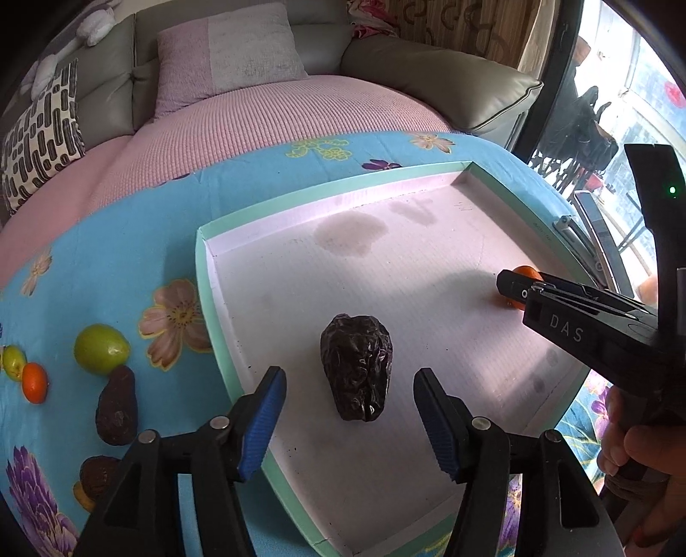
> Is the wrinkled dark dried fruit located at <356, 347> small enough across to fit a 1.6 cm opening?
no
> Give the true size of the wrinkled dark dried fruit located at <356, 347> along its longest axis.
5.3 cm
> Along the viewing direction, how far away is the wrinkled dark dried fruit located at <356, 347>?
12.5 cm
